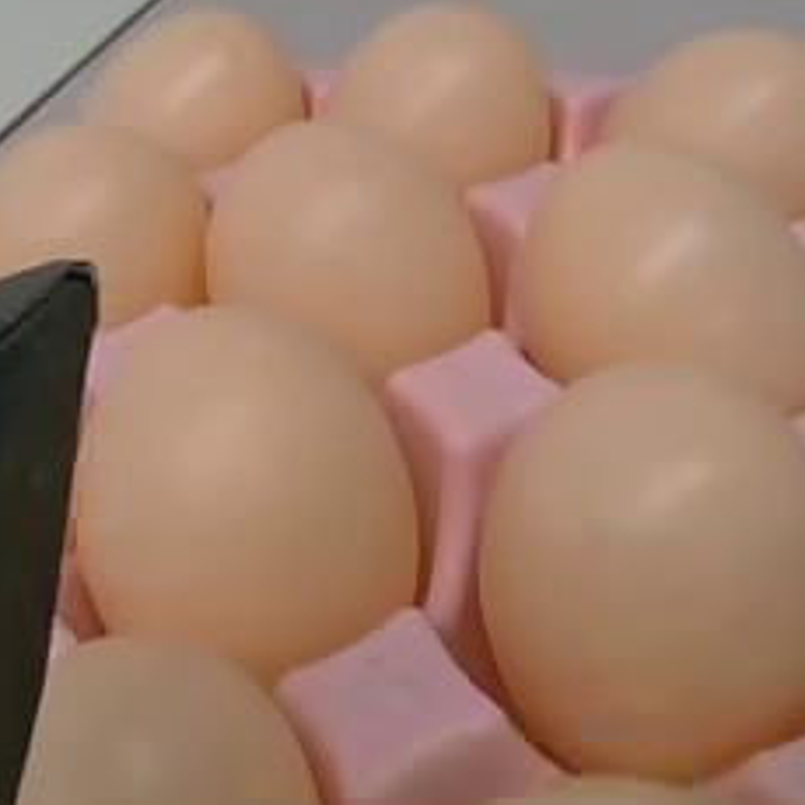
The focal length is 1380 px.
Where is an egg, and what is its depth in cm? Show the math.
Pixel: (337, 236)
Edges: (230, 186), (486, 315)
Apparent size = √((486 - 230)² + (315 - 186)²) = 287 px
Real size ≈ 3.8 cm
Depth = focal length · real size / apparent size = 1380 · 3.8 / 287 = 18.3 cm
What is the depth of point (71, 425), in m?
0.099
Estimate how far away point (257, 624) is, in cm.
13.9
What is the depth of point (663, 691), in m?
0.129
